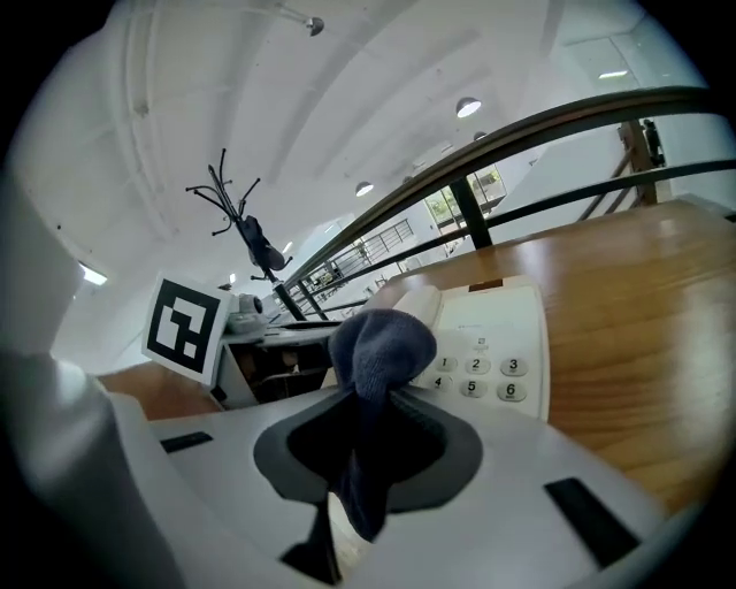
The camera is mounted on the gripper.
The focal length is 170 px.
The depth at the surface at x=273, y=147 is 2982 mm.
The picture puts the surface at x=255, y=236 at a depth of 790 mm.
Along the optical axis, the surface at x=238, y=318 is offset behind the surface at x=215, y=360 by 31 mm.
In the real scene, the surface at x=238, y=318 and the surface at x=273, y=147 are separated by 5004 mm, point to point.
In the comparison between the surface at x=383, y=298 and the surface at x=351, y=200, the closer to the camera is the surface at x=383, y=298.
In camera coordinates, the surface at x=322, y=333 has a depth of 139 mm.
